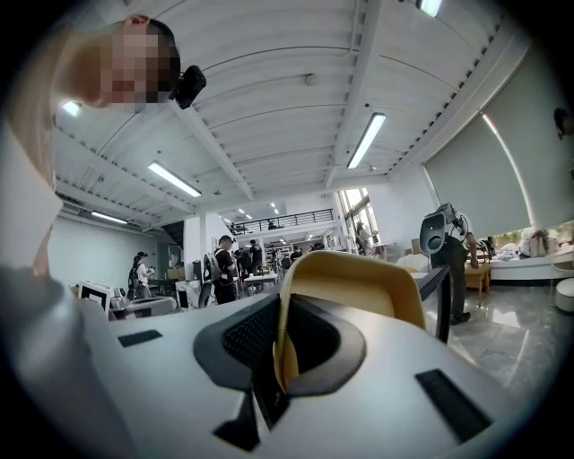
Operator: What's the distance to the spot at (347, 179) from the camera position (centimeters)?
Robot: About 328.6 centimeters from the camera.
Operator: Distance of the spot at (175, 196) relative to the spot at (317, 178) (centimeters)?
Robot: Approximately 368.3 centimeters.
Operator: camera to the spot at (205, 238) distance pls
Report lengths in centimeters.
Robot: Close to 340.5 centimeters.
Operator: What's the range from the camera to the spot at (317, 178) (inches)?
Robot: 126.0 inches or so.
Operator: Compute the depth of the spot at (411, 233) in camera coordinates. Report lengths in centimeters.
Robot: The spot at (411, 233) sits about 272.3 centimeters away.
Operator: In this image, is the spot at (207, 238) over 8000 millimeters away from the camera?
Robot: No
